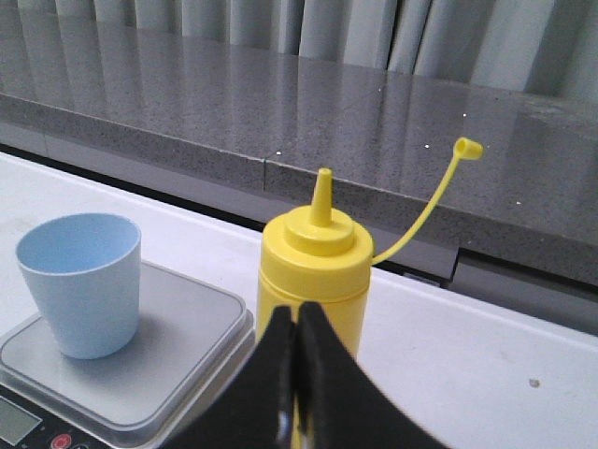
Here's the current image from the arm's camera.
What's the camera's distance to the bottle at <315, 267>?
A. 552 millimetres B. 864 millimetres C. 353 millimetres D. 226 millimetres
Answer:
D.
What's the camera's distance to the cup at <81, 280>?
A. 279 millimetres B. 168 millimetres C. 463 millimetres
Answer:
A.
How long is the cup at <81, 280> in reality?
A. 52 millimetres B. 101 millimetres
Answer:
B.
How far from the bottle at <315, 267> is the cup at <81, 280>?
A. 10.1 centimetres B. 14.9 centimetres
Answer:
B.
